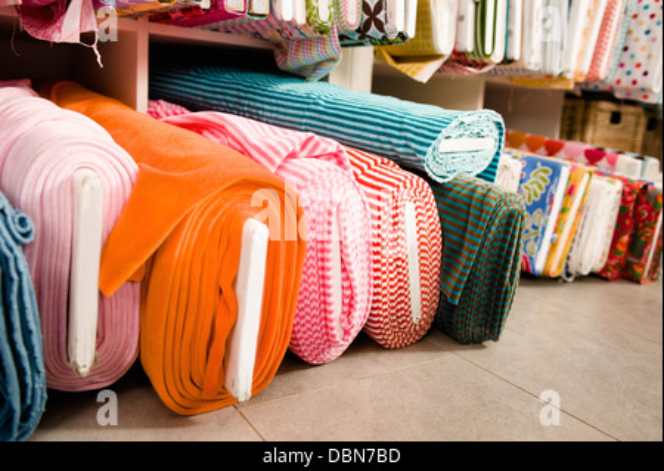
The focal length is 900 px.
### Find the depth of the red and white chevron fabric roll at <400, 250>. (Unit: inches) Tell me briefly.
About 43.1 in from the camera.

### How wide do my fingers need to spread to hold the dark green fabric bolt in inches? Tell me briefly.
Best guess: 3.9 in.

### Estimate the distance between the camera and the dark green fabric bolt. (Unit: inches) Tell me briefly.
44.4 in, roughly.

